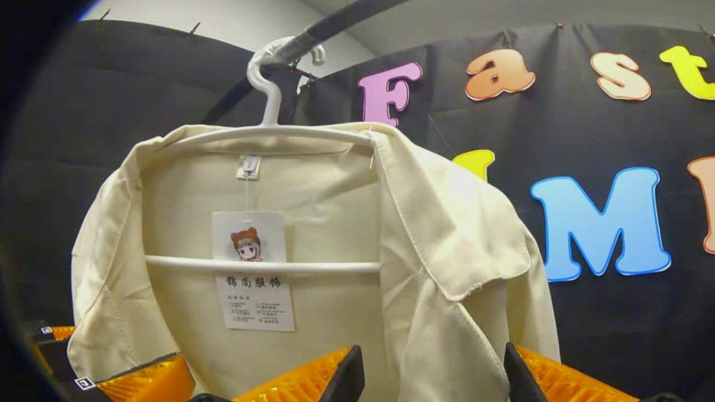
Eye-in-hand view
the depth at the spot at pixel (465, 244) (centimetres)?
15 cm.
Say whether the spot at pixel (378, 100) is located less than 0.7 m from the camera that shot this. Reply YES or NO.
NO.
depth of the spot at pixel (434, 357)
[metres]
0.12 m.
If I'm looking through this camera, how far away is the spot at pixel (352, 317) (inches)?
7 in.
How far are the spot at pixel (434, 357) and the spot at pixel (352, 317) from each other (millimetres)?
75 mm.
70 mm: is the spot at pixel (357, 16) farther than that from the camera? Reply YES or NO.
YES.
